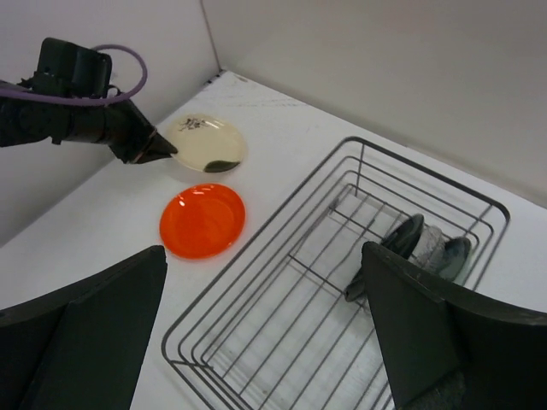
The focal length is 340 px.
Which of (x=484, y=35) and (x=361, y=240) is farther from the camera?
(x=361, y=240)

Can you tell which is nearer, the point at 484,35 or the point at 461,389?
the point at 461,389

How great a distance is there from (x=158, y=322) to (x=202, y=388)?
0.387 feet

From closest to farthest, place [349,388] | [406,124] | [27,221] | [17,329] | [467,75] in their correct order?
1. [17,329]
2. [349,388]
3. [467,75]
4. [406,124]
5. [27,221]

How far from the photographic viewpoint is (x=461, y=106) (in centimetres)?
53.0

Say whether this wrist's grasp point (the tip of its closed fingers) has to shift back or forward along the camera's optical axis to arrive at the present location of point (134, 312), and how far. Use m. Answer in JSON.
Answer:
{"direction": "back", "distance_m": 0.034}

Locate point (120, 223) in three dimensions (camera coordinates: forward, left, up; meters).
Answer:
(0.613, 0.283, -0.029)

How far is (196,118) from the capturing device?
0.739 meters

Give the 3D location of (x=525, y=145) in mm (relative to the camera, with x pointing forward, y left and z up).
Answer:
(510, -382, 94)

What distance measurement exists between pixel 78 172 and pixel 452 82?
73.0 centimetres

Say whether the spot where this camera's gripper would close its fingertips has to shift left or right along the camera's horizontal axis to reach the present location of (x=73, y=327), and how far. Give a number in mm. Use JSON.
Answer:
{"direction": "left", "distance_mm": 44}

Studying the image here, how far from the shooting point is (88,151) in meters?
0.708

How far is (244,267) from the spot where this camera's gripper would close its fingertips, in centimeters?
40.2

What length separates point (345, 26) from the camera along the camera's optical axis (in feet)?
1.835

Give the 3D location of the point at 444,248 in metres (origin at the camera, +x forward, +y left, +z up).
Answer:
(0.415, -0.210, -0.050)

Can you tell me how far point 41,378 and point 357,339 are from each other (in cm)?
45.0

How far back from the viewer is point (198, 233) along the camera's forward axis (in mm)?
579

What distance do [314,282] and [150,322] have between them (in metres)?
0.405

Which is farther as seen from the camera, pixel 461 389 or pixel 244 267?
pixel 244 267

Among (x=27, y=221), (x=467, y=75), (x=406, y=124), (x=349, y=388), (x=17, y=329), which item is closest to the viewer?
(x=17, y=329)

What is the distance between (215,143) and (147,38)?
0.259 meters

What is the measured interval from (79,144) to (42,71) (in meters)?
0.316

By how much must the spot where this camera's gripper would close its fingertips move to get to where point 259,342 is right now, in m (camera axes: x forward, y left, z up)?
(0.324, 0.017, -0.170)

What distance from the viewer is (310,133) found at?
2.271ft

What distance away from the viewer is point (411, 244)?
1.267ft

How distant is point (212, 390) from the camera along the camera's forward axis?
438mm

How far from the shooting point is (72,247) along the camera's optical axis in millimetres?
596
